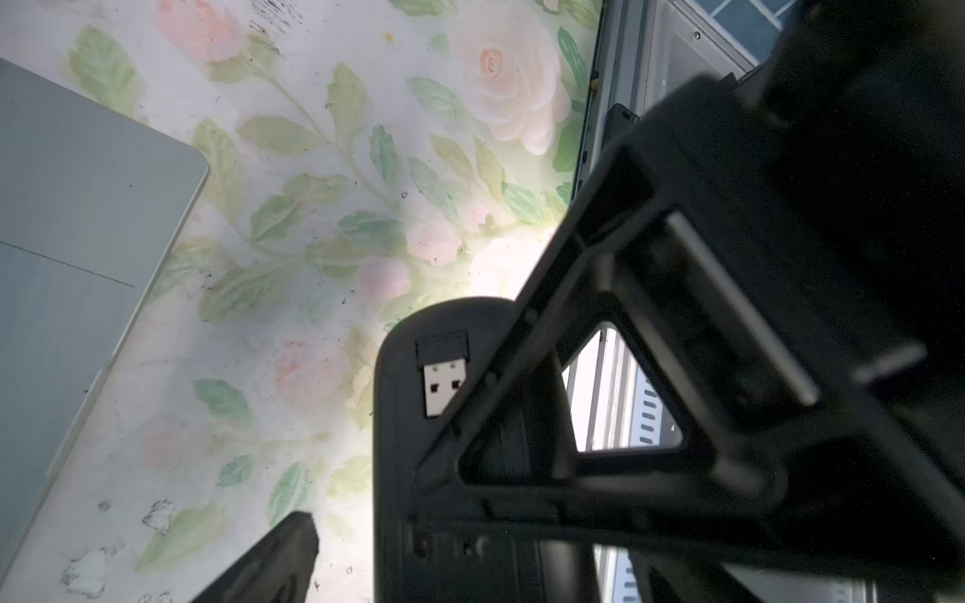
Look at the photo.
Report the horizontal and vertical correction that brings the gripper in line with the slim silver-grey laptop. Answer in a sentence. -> To aim the arm at the slim silver-grey laptop, jog it 20.0 centimetres to the left and 6.9 centimetres up.
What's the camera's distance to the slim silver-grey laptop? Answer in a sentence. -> Measured from the camera, the slim silver-grey laptop is 18.3 centimetres away.
